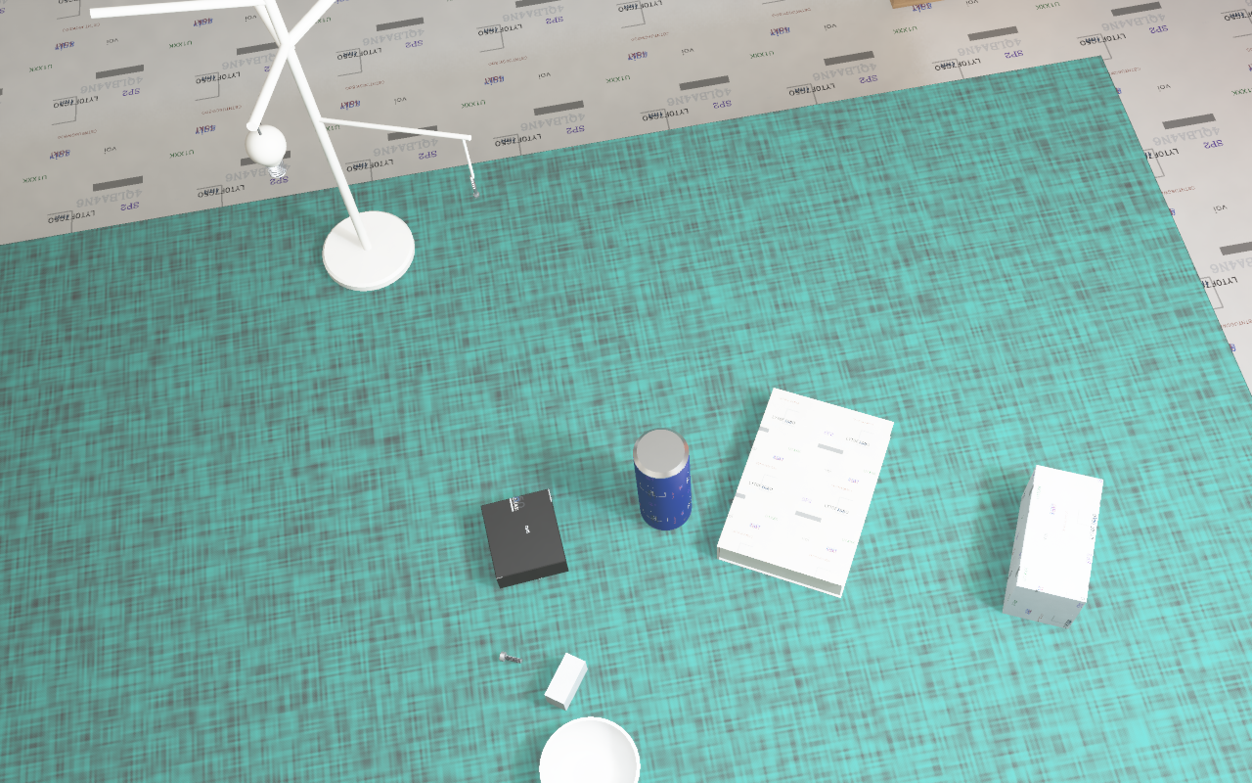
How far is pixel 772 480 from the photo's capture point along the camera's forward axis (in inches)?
54.32

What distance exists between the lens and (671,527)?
1385mm

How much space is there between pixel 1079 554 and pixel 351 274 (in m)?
0.831

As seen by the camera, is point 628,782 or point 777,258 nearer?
point 628,782

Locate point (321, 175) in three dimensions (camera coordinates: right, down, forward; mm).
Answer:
(-544, -385, 2458)

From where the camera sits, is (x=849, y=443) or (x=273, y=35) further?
(x=849, y=443)

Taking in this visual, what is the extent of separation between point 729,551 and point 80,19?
197.0 cm

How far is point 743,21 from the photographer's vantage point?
2570 millimetres

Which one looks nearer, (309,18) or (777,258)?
(309,18)

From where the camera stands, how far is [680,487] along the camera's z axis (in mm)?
1315

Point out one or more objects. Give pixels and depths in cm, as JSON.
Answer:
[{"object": "can", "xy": [663, 478], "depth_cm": 128.2}, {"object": "box", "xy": [524, 538], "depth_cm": 137.1}]

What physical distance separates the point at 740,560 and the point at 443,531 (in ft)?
1.002

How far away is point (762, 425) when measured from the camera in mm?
1410

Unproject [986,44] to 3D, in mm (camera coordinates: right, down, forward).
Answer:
(656, -631, 2506)

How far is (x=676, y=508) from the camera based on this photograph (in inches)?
53.15

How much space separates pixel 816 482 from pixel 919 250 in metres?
0.328

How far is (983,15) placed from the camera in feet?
8.332

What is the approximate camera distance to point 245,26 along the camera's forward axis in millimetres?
2642
